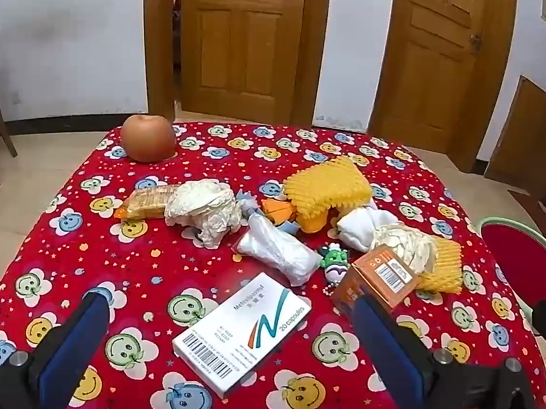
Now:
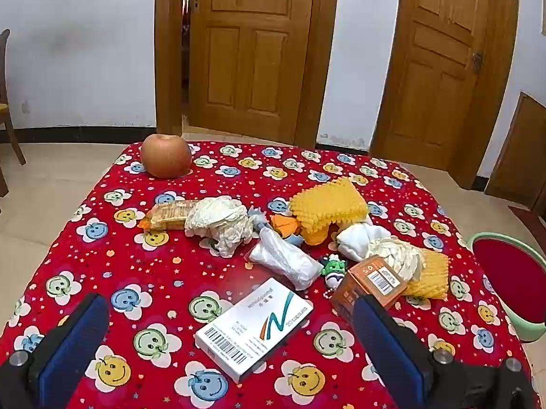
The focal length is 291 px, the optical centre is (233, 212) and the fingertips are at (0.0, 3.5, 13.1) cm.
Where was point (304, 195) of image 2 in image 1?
[300, 177]
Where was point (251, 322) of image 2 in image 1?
[238, 327]
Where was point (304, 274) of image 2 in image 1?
[301, 268]
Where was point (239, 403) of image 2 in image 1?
out of view
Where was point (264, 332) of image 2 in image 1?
[254, 338]
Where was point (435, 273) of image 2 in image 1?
[448, 263]
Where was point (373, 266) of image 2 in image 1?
[381, 258]
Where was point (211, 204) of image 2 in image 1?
[193, 188]
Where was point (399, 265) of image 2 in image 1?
[410, 255]
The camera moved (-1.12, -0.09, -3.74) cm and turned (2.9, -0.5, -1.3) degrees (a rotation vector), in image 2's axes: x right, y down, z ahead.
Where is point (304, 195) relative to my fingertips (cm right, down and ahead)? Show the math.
Match in image 1: (300, 177)
Lens distortion: small
Without the rotation = (300, 177) rotated by (-2.9, 0.5, 1.3) degrees = (303, 193)
Parallax in y = 193 - 195 = -2 px, too small to triangulate
Depth ≈ 33.5 cm
Right of the camera ≈ 8.4 cm
Down from the camera ≈ -2.0 cm
From the fingertips = (right, down, depth) - fingertips = (8.4, -2.0, 33.5) - (0.0, 3.5, 13.1) = (8.4, -5.5, 20.4) cm
Would closing now pinch that exact spot? no
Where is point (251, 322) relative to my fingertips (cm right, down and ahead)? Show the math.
Match in image 1: (238, 327)
Lens distortion: small
Without the rotation = (238, 327) rotated by (-2.9, 0.5, 1.3) degrees = (238, 345)
Parallax in y = 345 - 322 = 23 px
Pixels from centre = 345 - 212 = 133 px
Depth = (focal length × move down - pixels from centre × move ahead) / parallax = (291 × (-0.09) - 133 × (-3.74)) / 23 = (-26.19 - (-497.42)) / 23 = 471.23 / 23 = 20.5 cm
Right of the camera ≈ 1.3 cm
Down from the camera ≈ 8.2 cm
From the fingertips = (right, down, depth) - fingertips = (1.3, 8.2, 20.5) - (0.0, 3.5, 13.1) = (1.3, 4.7, 7.4) cm
Would closing now pinch that exact spot? no
